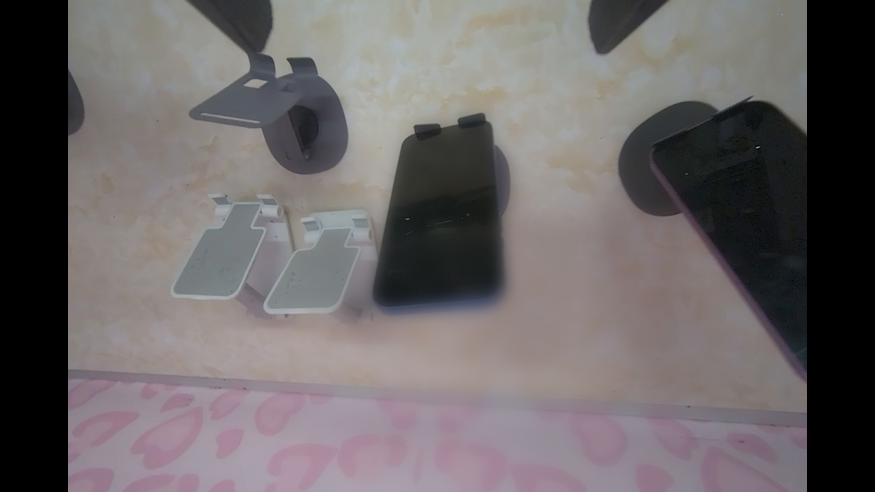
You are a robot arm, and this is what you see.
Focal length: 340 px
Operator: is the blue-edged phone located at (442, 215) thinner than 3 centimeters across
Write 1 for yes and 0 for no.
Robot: 0
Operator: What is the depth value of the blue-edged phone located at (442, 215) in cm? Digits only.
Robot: 20
